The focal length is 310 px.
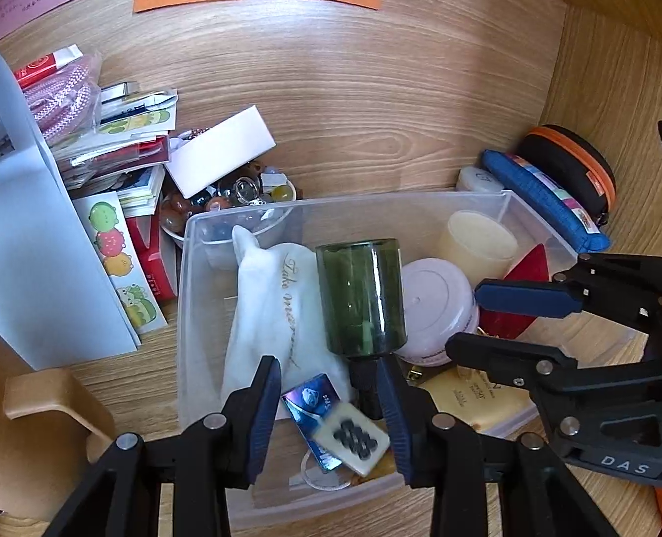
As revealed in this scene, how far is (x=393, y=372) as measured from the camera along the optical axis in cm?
10.4

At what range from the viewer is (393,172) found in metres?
0.34

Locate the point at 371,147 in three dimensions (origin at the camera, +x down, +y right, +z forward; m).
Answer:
(-0.130, 0.043, 0.306)

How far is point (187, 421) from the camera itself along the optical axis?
0.278 feet

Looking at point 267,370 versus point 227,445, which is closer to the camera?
point 227,445

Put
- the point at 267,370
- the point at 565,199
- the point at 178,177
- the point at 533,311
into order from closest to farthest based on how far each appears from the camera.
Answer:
the point at 267,370 < the point at 533,311 < the point at 178,177 < the point at 565,199

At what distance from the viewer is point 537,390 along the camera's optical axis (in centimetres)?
8.5

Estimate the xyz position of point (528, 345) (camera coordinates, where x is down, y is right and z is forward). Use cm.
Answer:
(3.0, 8.0, 10.0)

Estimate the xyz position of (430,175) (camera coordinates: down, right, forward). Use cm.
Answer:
(-12.1, 12.8, 36.4)

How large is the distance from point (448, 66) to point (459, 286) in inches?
10.60

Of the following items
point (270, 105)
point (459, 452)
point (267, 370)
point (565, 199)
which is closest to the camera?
point (459, 452)

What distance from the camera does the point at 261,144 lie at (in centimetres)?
18.8

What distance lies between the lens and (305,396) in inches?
5.50

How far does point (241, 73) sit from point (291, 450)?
0.28 metres

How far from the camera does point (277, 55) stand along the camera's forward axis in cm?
20.8

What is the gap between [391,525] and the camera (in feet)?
0.37

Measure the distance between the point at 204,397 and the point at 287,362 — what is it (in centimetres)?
4.8

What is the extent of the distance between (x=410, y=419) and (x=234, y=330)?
0.09 metres

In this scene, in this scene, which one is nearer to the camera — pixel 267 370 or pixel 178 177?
pixel 267 370

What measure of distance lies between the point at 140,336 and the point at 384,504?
193 mm

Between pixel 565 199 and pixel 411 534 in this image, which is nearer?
pixel 411 534

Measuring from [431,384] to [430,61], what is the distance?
0.31 meters

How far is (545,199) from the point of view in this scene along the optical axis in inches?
11.40
